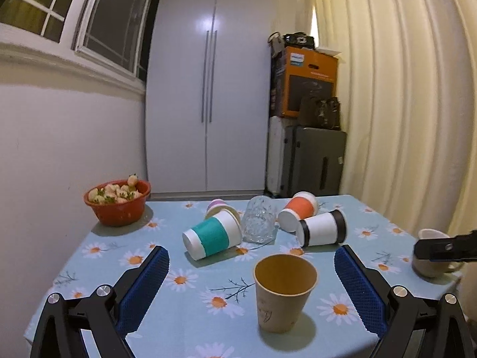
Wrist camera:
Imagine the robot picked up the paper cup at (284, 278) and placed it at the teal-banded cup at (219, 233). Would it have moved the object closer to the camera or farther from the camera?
farther

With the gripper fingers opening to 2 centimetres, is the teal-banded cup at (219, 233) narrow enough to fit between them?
no

